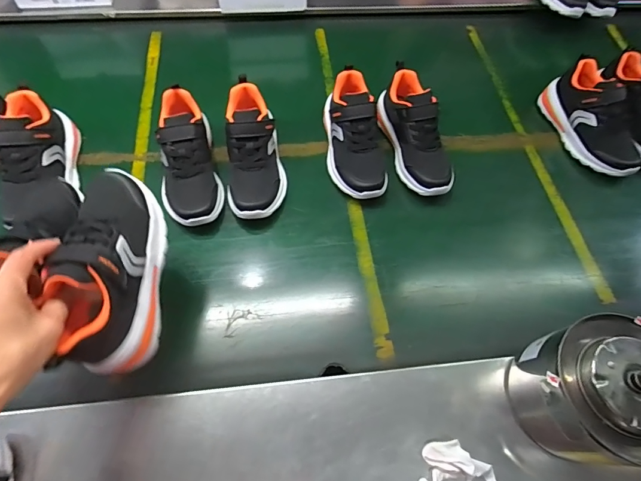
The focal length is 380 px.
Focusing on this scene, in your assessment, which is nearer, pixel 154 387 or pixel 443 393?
pixel 443 393

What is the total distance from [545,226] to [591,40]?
633mm

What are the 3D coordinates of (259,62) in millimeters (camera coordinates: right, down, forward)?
(-152, -442, 947)

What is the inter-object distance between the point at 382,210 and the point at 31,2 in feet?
2.834

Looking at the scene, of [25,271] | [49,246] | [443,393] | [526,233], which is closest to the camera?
[25,271]

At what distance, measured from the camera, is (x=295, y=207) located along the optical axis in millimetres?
616

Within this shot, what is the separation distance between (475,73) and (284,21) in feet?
1.879

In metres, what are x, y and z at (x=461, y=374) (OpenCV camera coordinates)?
(0.177, 0.168, 0.476)

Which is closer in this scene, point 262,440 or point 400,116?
point 262,440

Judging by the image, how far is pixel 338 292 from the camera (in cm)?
54.6

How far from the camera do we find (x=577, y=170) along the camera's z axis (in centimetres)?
71.5

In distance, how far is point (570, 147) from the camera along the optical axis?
0.706 m

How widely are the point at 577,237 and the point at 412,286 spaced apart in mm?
314

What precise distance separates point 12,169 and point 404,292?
1.929 feet

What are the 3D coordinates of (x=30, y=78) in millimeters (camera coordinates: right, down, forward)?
(-673, -375, 887)

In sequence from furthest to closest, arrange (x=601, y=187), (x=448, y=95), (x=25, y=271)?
(x=448, y=95)
(x=601, y=187)
(x=25, y=271)

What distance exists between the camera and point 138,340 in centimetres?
40.0

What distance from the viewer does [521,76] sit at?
1.048 meters

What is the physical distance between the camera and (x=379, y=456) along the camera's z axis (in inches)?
16.85

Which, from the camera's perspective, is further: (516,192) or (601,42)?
(601,42)

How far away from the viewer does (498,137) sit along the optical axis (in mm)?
723

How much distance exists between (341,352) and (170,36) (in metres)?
0.818

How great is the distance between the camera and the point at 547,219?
0.628 meters
